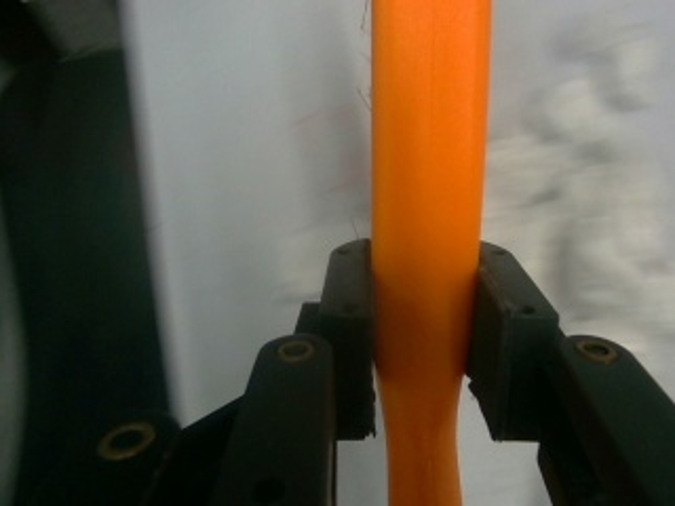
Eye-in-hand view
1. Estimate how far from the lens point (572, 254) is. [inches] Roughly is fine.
8 inches
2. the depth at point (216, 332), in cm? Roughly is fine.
22 centimetres
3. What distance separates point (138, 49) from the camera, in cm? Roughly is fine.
27 centimetres
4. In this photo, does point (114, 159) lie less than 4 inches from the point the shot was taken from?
No
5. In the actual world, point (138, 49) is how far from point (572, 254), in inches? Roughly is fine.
10 inches
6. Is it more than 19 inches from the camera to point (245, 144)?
No
